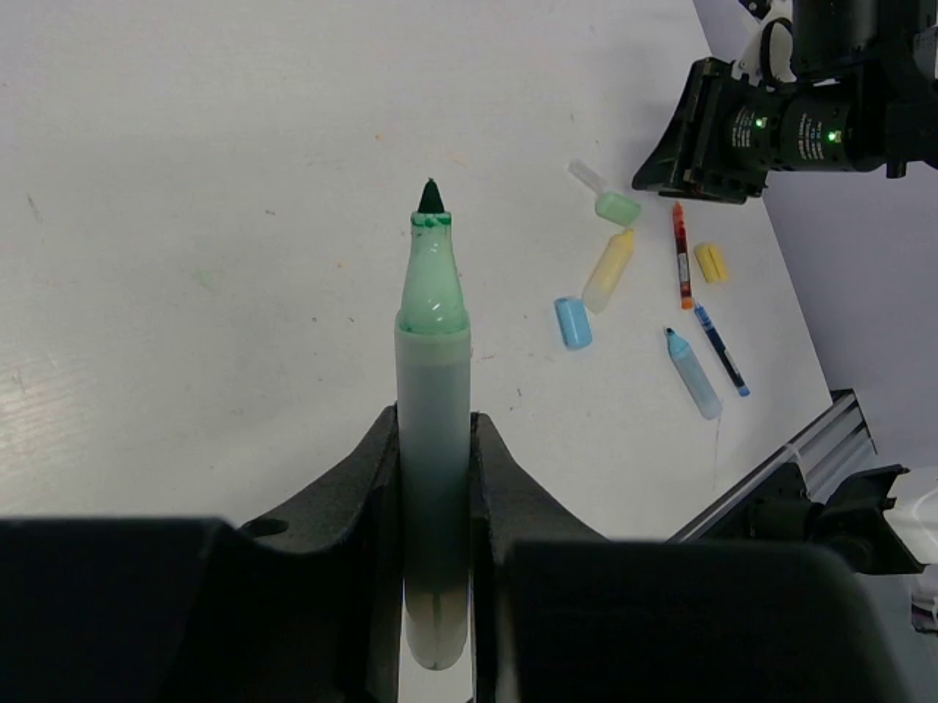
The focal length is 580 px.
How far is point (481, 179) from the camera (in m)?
0.473
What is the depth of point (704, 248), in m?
0.608
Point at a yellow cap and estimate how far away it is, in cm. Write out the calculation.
Pixel: (711, 262)
Endpoints: (704, 244), (719, 282)
Span in pixels = √((719 - 704)² + (282 - 244)²) = 41 px
Actual span ≈ 4.4 cm
Distance from the camera = focal length · actual span / span in pixels = 580 · 4.4 / 41 = 62.2 cm
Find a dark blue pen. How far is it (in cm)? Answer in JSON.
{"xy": [714, 337], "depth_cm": 60.0}
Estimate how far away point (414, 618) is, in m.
0.122
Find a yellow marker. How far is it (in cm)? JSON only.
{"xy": [620, 248], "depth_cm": 54.1}
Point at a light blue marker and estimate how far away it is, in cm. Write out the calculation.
Pixel: (682, 355)
Endpoints: (667, 328), (716, 417)
Span in pixels = √((716 - 667)² + (417 - 328)²) = 102 px
Actual span ≈ 10.5 cm
Distance from the camera = focal length · actual span / span in pixels = 580 · 10.5 / 102 = 59.7 cm
